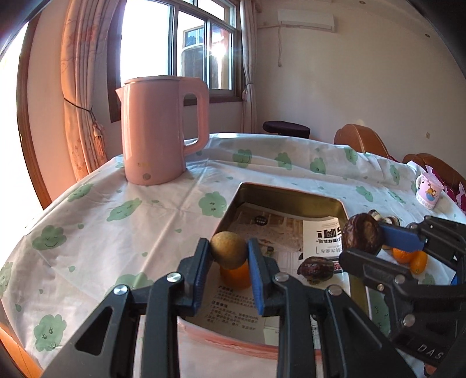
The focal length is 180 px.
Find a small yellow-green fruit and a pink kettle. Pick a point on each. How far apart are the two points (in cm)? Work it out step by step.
Small yellow-green fruit: pixel (229, 248), depth ≈ 10.8 cm
Pink kettle: pixel (154, 149), depth ≈ 30.8 cm
Offset in the image plane ≈ 18.8 cm
Depth offset = 30.8 − 10.8 = 20.0 cm
Straight-line distance = √(offset in the image plane² + depth offset²) = √(18.8² + 20.0²) = 27.4 cm
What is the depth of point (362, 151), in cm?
103.3
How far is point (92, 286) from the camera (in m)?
0.138
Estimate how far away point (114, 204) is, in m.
0.272
